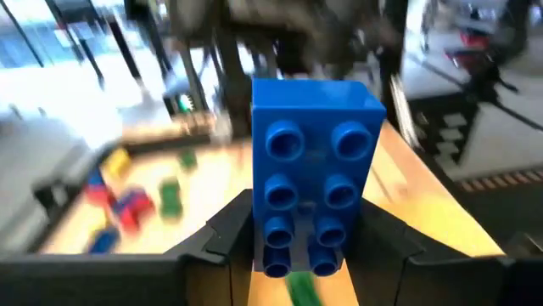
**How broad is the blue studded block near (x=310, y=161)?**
Approximately 3cm

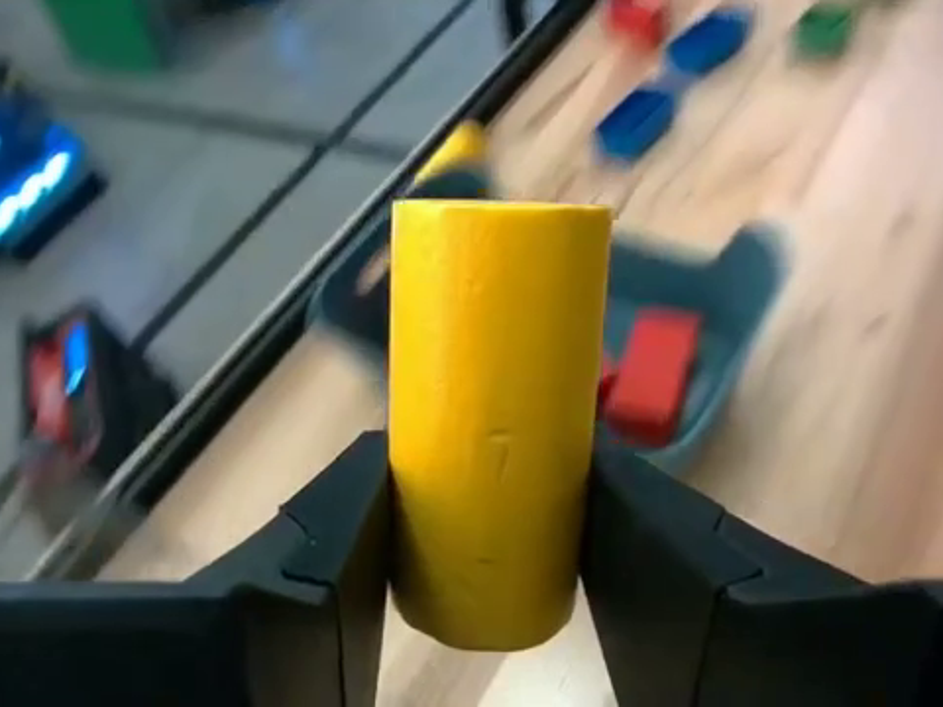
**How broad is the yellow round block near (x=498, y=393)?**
Approximately 3cm

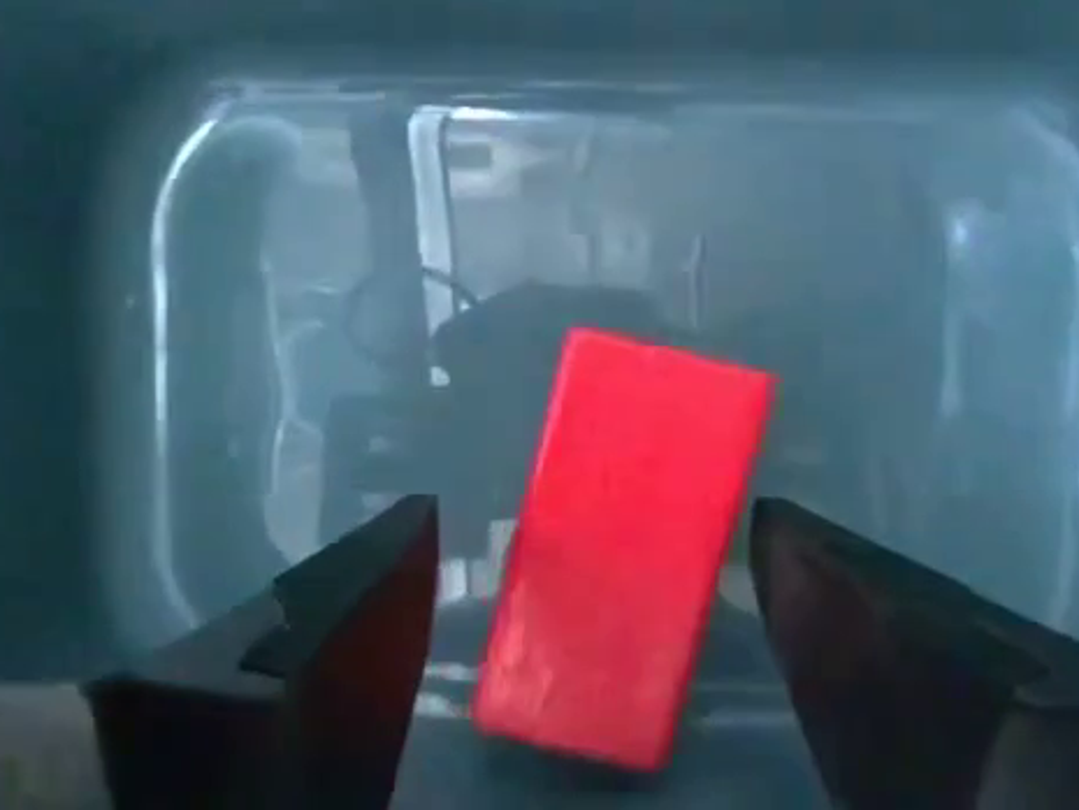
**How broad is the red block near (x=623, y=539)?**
Approximately 3cm

